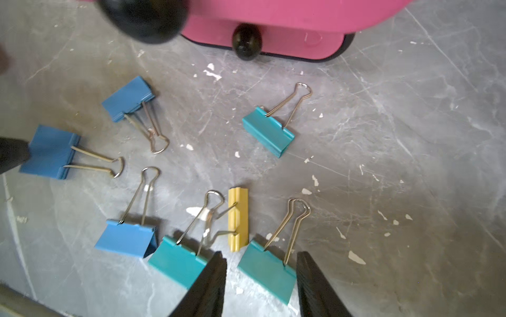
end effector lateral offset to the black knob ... left by 38 mm
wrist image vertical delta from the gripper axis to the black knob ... up by 100 mm
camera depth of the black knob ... 58 mm
